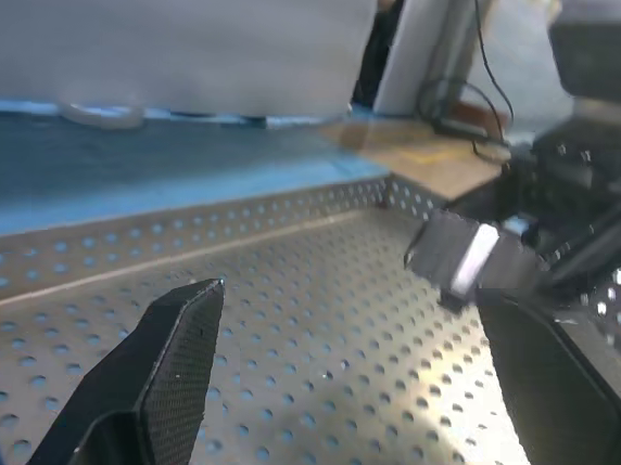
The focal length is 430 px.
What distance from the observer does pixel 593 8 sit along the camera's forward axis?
158 millimetres

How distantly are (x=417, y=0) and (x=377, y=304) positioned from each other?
84.1 centimetres

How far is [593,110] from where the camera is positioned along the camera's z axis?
188 mm

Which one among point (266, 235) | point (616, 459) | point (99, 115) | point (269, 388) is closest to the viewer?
point (616, 459)

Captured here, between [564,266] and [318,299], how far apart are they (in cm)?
17.2

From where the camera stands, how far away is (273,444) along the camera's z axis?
7.28 inches

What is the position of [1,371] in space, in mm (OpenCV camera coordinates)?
(-138, 62, 187)

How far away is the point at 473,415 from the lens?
22.8cm

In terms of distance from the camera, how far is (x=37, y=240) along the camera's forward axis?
228 millimetres

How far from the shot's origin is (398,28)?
941 mm

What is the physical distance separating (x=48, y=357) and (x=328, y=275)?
187 millimetres

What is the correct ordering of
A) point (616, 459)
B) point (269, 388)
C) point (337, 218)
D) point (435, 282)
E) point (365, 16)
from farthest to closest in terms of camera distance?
point (365, 16)
point (337, 218)
point (269, 388)
point (435, 282)
point (616, 459)

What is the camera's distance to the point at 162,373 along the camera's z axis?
0.219 feet

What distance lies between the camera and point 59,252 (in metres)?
0.238

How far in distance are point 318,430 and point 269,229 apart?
0.187m

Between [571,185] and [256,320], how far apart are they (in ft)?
0.588

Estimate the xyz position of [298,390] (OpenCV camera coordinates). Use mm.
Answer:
(-6, 82, 216)

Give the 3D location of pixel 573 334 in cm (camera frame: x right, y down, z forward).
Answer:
(4.7, 1.8, 7.4)

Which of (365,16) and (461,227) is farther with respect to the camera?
(365,16)

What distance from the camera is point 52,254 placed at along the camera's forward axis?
0.236 metres

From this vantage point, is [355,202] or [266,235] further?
[355,202]

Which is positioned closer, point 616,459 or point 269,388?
point 616,459

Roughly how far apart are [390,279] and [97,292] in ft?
0.684
